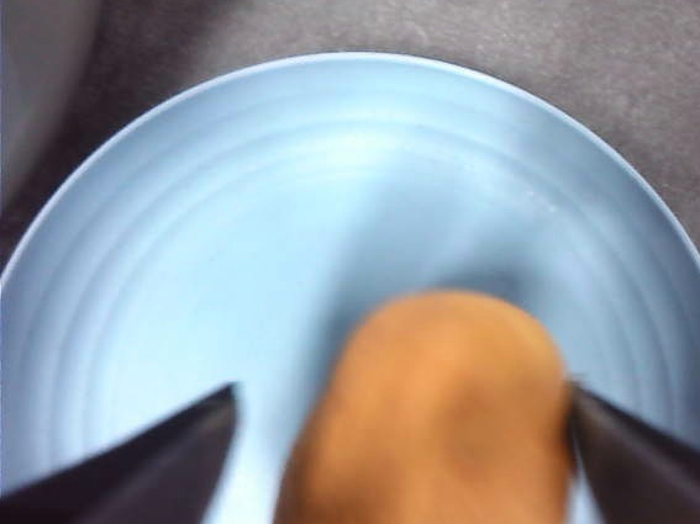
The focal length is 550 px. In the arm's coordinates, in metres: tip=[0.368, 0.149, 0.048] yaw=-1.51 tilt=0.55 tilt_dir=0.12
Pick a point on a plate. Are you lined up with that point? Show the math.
Plate: pixel (308, 242)
Where the gripper would land: (404, 396)
Offset right in the image ≈ -0.030 m
Offset up in the image ≈ 0.045 m
Image right, in the arm's axes = (cos(yaw), sin(yaw)) = (cos(-1.51), sin(-1.51)) = (0.061, -0.998)
Image up, in the arm's axes = (-sin(yaw), cos(yaw)) = (0.998, 0.061)
Move = offset right × image right + offset up × image up = -0.030 × (0.061, -0.998) + 0.045 × (0.998, 0.061) = (0.043, 0.033) m
New position = tip + move = (0.368, 0.149) + (0.043, 0.033) = (0.411, 0.182) m
Distance to move = √(0.043² + 0.033²) = 0.054 m
Lined up (within 0.02 m)? 0.054 ≥ 0.02, so no
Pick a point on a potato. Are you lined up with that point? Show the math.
Potato: pixel (431, 427)
Where the gripper would land: (404, 396)
Offset right in the image ≈ 0.006 m
Offset up in the image ≈ -0.005 m
Image right, in the arm's axes = (cos(yaw), sin(yaw)) = (cos(-1.51), sin(-1.51)) = (0.061, -0.998)
Image up, in the arm's axes = (-sin(yaw), cos(yaw)) = (0.998, 0.061)
Move = offset right × image right + offset up × image up = 0.006 × (0.061, -0.998) + (-0.005) × (0.998, 0.061) = (-0.005, -0.006) m
New position = tip + move = (0.368, 0.149) + (-0.005, -0.006) = (0.363, 0.143) m
Distance to move = √((-0.005)² + (-0.006)²) = 0.008 m
Lined up (within 0.02 m)? 0.008 < 0.02, so yes
